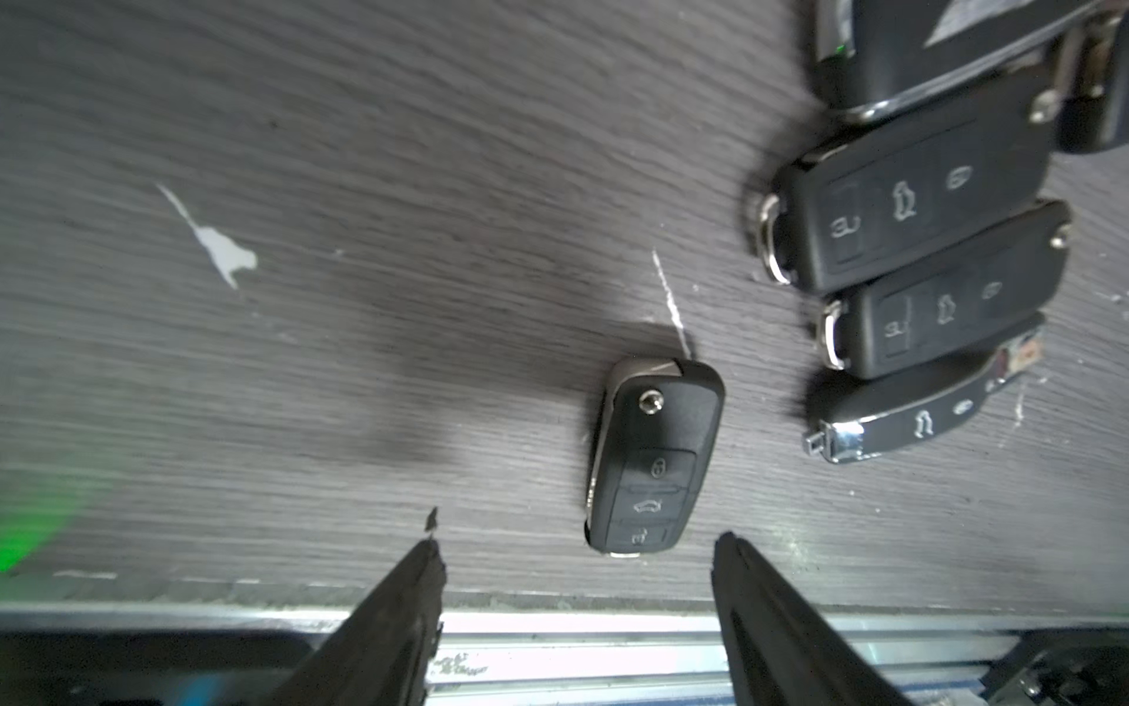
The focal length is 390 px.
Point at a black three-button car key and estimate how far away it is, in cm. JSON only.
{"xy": [664, 398], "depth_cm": 9.8}
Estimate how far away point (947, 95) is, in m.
0.082
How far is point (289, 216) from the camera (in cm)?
8.1
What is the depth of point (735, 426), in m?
0.128
